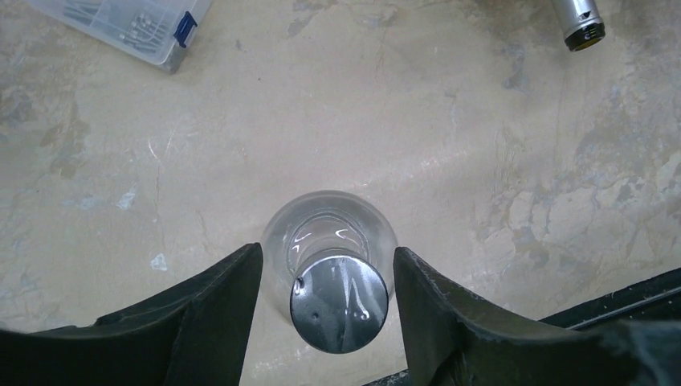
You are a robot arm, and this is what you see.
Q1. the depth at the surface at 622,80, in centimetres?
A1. 38.6 cm

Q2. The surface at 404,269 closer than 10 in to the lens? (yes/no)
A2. yes

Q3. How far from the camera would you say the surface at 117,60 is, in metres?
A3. 0.348 m

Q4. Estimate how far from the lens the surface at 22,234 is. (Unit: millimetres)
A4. 332 mm

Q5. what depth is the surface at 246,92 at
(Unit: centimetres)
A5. 35.6 cm

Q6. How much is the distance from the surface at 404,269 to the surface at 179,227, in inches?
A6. 11.2 in

